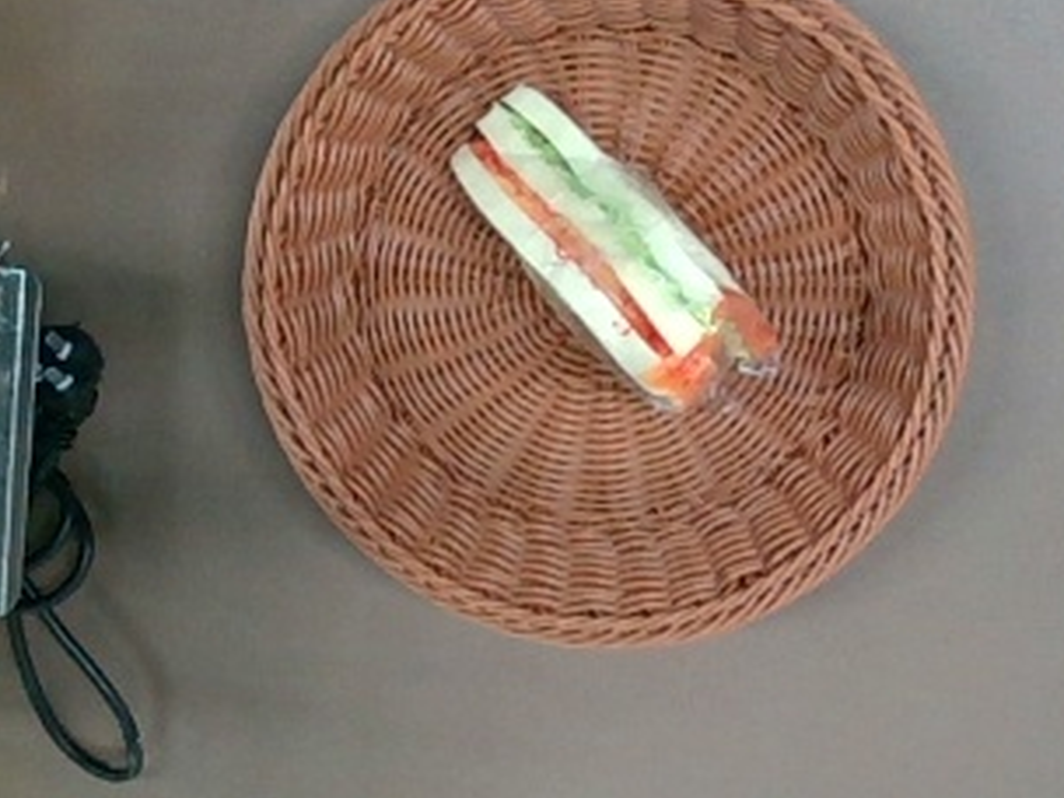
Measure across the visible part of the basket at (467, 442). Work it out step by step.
Real size ≈ 29.0 cm
Edges: (246, 283), (971, 283)
Size in the image = 971 - 246 = 725 px
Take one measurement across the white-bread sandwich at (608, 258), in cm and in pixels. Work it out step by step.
Real size ≈ 5.2 cm
Edges: (561, 302), (666, 205)
Size in the image = sqrt((666 - 561)^2 + (302 - 205)^2) = 143 px
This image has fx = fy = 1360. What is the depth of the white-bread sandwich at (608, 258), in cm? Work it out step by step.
Depth = focal length * real size / size in the image = 1360 * 5.2 / 143 = 49.5 cm
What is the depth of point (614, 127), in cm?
56.4
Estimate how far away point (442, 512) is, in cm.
60.4
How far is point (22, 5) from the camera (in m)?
0.59
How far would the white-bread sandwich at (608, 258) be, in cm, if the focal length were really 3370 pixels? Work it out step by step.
Depth = focal length * real size / size in the image = 3370 * 5.2 / 143 = 122.5 cm
